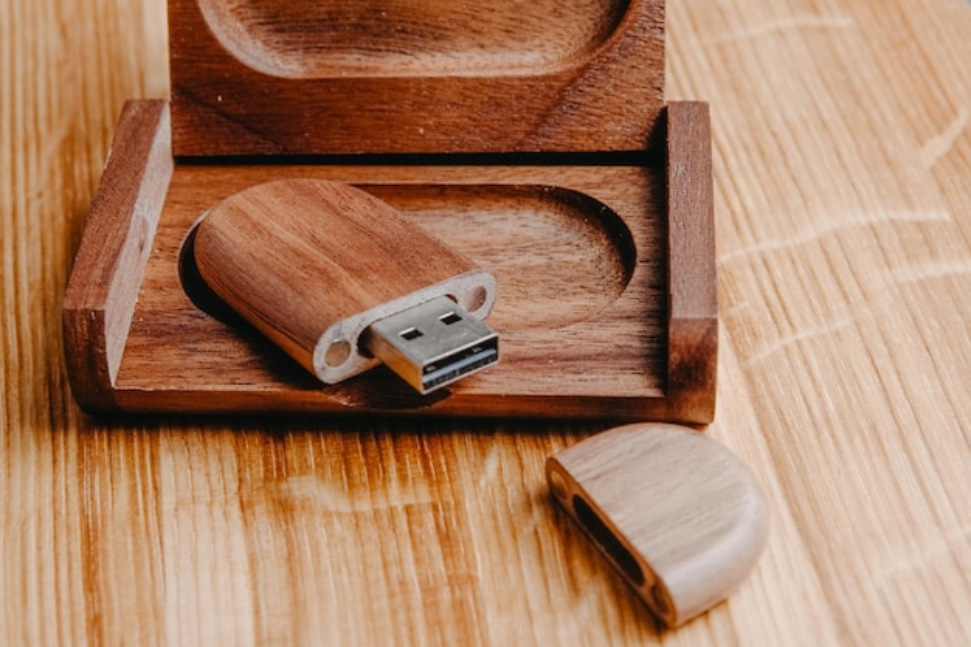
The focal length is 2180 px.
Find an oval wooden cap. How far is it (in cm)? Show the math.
Location: (666, 512)
Endpoints: (574, 446), (748, 573)
Apparent span = √((748 - 574)² + (573 - 446)²) = 215 px
True span ≈ 2.5 cm
Depth = focal length · true span / apparent span = 2180 · 2.5 / 215 = 25.3 cm
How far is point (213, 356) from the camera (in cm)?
27.2
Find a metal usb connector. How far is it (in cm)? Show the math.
Location: (431, 343)
Endpoints: (362, 342), (498, 346)
Apparent span = √((498 - 362)² + (346 - 342)²) = 136 px
True span ≈ 1.7 cm
Depth = focal length · true span / apparent span = 2180 · 1.7 / 136 = 27.2 cm
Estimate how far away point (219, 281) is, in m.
0.278
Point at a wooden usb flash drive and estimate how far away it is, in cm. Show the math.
Location: (346, 284)
Endpoints: (200, 222), (495, 346)
Apparent span = √((495 - 200)² + (346 - 222)²) = 320 px
True span ≈ 4.0 cm
Depth = focal length · true span / apparent span = 2180 · 4.0 / 320 = 27.2 cm
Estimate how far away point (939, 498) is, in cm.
26.3
